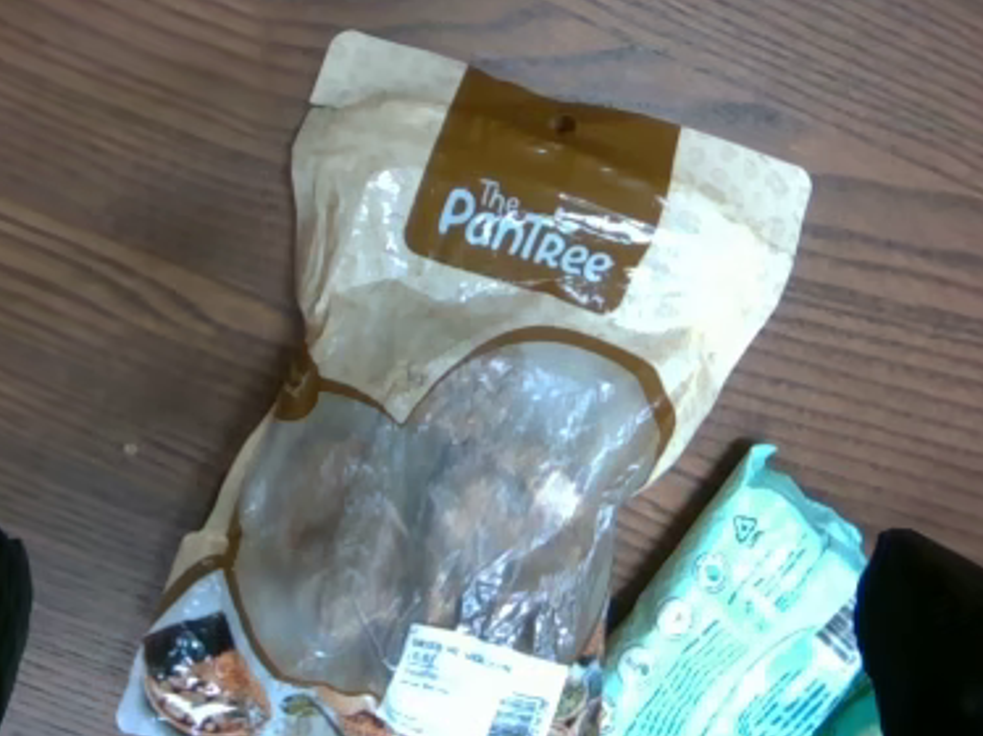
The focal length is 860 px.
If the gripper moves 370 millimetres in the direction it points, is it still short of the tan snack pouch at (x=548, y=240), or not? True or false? False.
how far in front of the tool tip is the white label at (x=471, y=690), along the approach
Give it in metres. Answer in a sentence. The approach-axis offset between the TCP and the white label at (x=471, y=690) is 0.098 metres.
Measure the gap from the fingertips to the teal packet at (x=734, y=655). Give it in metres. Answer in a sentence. The Euclidean distance from the gripper fingertips to the teal packet at (x=734, y=655) is 0.219 metres.
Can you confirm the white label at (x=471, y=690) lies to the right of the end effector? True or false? True.
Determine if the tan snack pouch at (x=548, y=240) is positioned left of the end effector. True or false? False.
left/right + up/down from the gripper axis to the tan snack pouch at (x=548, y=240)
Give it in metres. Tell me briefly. Go 0.035 metres right and 0.031 metres down.
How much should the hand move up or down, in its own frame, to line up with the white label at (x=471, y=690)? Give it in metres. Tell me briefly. It's 0.148 metres down in the gripper's frame.
